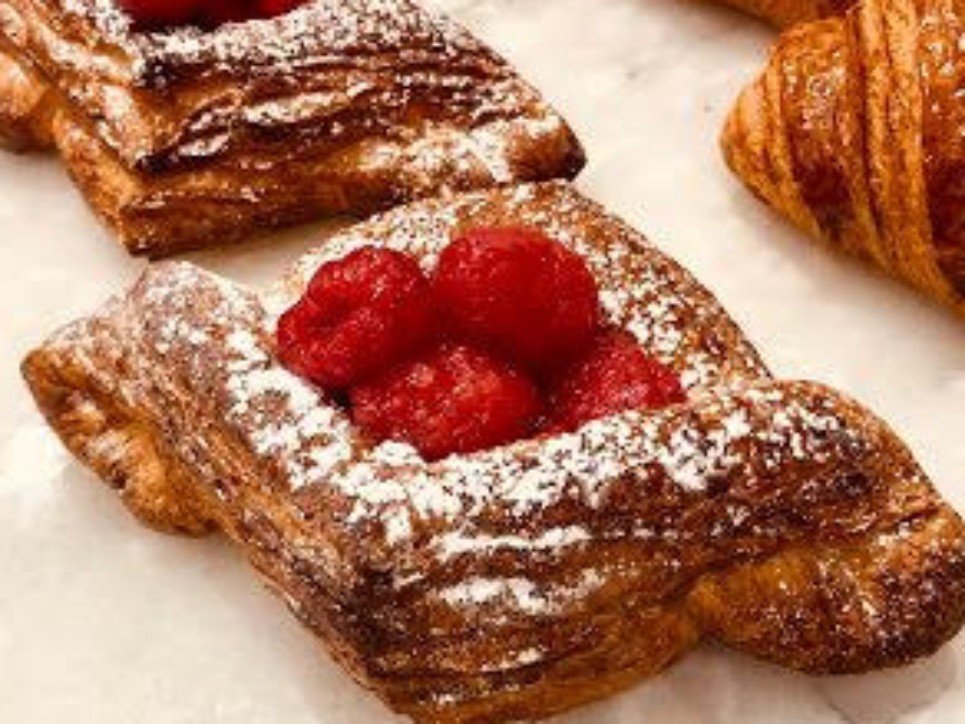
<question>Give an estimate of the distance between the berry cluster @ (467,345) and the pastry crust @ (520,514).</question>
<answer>Straight line: 0.026 m.</answer>
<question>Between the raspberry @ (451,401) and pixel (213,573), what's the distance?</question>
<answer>Around 0.048 m, point to point.</answer>
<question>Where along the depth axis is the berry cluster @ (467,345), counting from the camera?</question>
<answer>Somewhere near 0.277 m.</answer>
